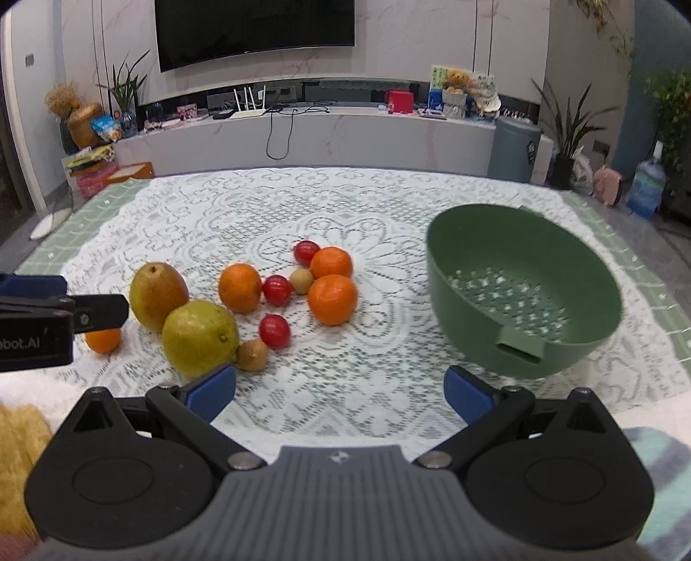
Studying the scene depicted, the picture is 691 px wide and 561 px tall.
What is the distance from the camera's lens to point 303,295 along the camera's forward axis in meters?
0.34

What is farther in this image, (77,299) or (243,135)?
(243,135)

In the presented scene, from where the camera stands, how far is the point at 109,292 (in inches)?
13.49

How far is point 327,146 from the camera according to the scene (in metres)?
1.67

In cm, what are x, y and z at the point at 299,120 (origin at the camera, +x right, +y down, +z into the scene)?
(-21.8, -92.1, 157.7)

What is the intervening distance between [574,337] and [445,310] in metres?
0.15

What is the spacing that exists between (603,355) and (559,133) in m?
1.95

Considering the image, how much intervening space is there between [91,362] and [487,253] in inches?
17.73

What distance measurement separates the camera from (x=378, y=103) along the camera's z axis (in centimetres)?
174.0

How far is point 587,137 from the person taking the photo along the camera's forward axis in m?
1.60

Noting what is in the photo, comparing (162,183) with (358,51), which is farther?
(358,51)

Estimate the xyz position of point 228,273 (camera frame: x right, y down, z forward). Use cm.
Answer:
(-10.7, -1.6, 29.8)

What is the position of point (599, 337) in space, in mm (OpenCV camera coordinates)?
(222, 40, 210)

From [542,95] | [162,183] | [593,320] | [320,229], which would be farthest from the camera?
[542,95]

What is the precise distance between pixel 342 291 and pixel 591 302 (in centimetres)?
25.1

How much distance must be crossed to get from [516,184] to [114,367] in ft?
2.44

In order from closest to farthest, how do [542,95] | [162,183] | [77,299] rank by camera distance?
1. [77,299]
2. [162,183]
3. [542,95]

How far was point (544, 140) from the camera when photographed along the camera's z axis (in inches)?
57.31

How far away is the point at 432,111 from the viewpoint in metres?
1.62

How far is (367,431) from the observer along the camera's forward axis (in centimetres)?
22.3

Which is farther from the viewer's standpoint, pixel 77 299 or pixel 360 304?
pixel 360 304

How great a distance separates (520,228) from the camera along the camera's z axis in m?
0.32

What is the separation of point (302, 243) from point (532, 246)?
26.2 centimetres
